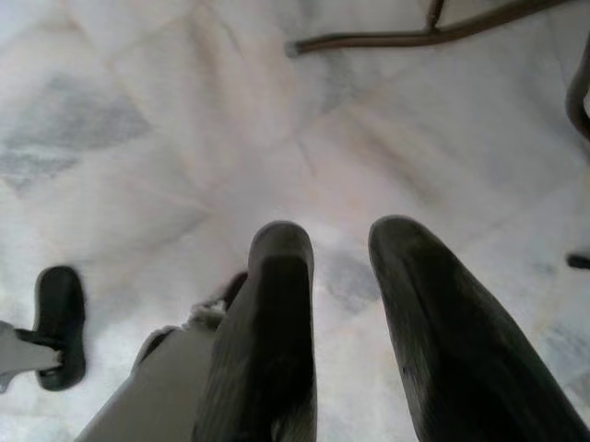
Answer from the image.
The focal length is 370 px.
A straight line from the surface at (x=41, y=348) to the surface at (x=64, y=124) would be 35.7 centimeters long.
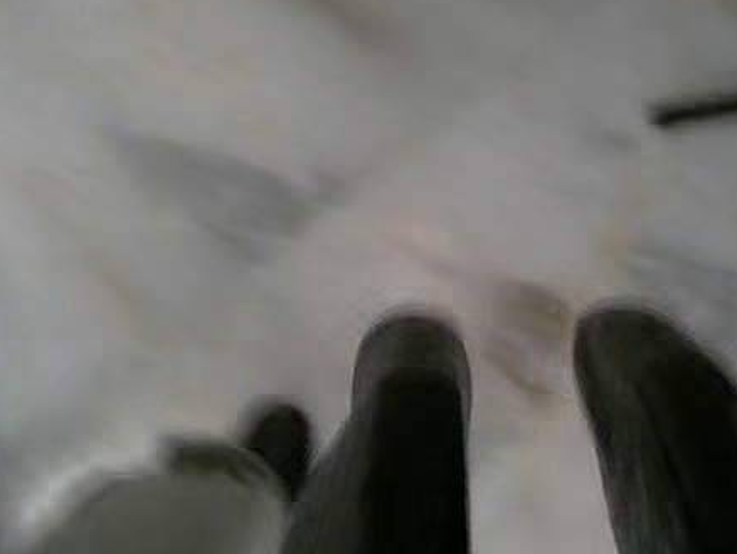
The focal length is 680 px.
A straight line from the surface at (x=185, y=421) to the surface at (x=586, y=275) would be 39.7 centimeters long.
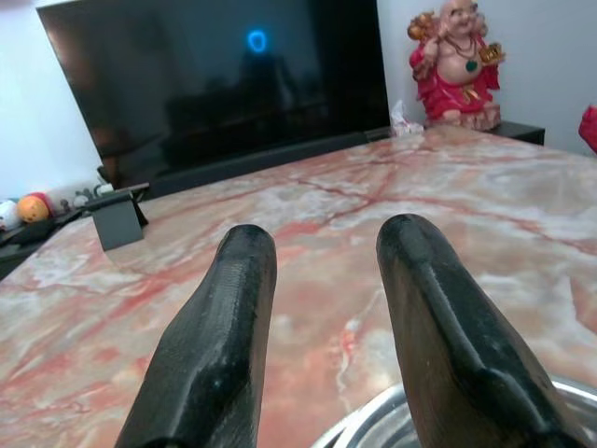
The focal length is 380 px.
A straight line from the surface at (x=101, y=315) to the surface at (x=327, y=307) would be 25.6 centimeters long.
